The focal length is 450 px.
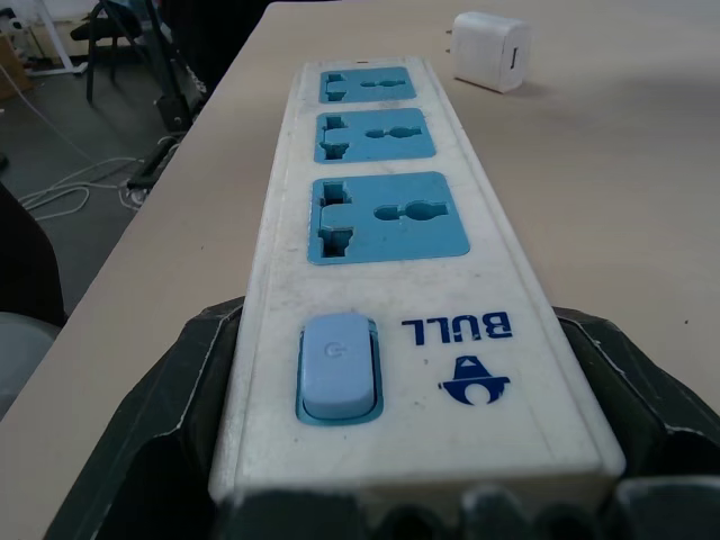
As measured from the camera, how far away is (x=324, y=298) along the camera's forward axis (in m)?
0.077

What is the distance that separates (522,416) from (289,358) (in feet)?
0.114

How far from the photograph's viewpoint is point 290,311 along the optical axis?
75mm

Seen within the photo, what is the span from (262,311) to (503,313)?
0.040 metres

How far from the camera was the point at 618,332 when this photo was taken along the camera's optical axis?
74mm

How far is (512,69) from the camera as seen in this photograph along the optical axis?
0.834 feet

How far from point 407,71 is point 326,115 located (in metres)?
0.046

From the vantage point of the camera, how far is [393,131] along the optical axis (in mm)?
129

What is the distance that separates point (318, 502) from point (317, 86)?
0.462 ft

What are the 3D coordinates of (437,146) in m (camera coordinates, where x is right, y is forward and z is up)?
(0.022, 0.120, 0.033)

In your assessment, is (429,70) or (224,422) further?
(429,70)

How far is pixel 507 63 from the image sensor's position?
0.250 meters

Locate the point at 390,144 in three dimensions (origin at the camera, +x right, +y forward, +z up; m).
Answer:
(0.010, 0.121, 0.034)

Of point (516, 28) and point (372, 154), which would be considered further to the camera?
point (516, 28)

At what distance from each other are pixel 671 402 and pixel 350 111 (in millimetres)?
112

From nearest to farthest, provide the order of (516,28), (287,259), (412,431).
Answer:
1. (412,431)
2. (287,259)
3. (516,28)

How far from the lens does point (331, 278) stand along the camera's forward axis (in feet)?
0.265

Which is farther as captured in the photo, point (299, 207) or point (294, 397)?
point (299, 207)

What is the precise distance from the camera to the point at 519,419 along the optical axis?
0.198 ft

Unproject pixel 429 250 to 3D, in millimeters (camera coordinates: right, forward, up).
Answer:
(14, 86, 4)

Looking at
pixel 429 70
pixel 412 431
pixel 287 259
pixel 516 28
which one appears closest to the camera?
pixel 412 431

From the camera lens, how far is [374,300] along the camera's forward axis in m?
0.076
